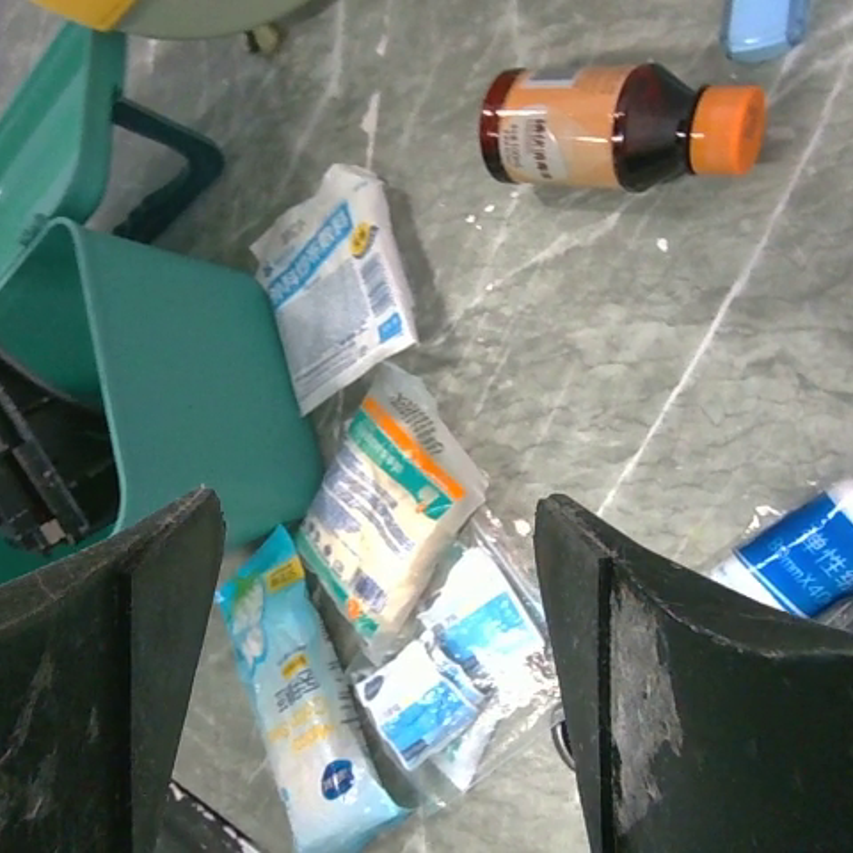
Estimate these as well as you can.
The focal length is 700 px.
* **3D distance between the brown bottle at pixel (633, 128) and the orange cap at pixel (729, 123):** 0.03 m
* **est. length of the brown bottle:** 0.10 m
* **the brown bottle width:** 0.04 m
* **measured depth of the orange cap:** 0.23 m
